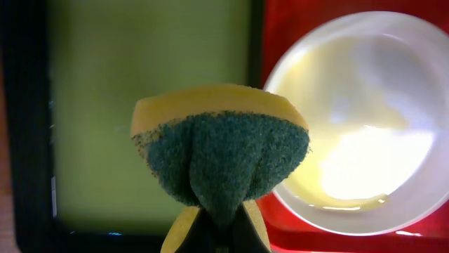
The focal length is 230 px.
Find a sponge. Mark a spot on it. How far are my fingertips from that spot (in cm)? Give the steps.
Where the fingertips would meet: at (222, 207), depth ≈ 9.5 cm
Sponge: at (220, 136), depth ≈ 6.8 cm
Ahead = object depth − fingertip depth = 6.8 − 9.5 = -2.7 cm
Right of the fingertips ≈ 0.0 cm
Down from the fingertips ≈ -3.1 cm
Total distance = √(ahead² + right² + down²) = √((-2.7)² + 0.0² + (-3.1)²) = 4.1 cm
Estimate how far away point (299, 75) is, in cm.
19.9
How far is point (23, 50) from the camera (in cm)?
17.2
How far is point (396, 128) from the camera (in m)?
0.207
